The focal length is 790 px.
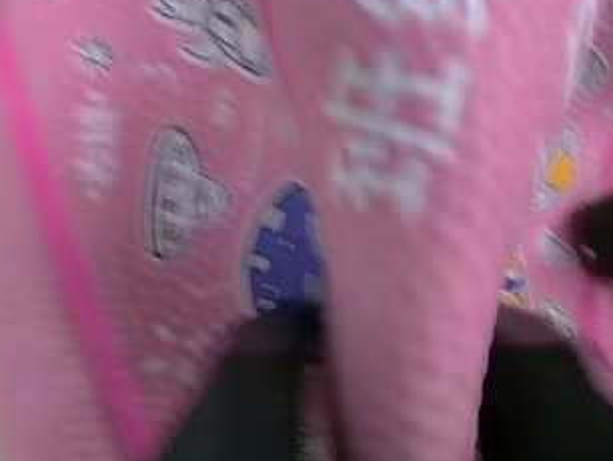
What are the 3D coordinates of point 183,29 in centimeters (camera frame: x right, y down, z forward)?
(-1.9, -3.1, 12.4)

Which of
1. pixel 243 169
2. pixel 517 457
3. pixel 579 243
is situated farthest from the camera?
pixel 579 243

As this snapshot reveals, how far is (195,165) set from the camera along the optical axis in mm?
118

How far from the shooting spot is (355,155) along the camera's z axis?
64 millimetres

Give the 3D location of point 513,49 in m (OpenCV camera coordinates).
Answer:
(0.016, -0.014, 0.063)

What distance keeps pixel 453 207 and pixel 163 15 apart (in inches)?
3.09

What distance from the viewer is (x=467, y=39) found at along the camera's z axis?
6.2 centimetres

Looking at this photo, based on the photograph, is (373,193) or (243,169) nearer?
(373,193)

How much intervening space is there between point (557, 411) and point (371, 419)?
0.01 meters

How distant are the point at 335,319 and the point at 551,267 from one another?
9.2 cm

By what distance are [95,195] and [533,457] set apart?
0.08 meters

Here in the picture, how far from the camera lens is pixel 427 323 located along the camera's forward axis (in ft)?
0.21

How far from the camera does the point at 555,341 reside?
74 mm

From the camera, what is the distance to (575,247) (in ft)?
0.51

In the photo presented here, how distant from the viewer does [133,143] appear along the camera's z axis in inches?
4.77

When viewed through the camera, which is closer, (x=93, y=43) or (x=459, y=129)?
(x=459, y=129)

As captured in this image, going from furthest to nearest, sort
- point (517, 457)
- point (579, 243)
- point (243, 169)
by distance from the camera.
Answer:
point (579, 243), point (243, 169), point (517, 457)

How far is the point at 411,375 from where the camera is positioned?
0.06 m

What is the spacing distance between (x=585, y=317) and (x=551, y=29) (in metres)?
0.09

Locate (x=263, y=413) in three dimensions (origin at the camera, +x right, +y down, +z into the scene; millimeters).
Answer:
(-3, 15, 63)

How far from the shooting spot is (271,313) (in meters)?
0.08

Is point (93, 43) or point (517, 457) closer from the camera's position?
point (517, 457)

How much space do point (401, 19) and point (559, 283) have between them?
0.10 metres
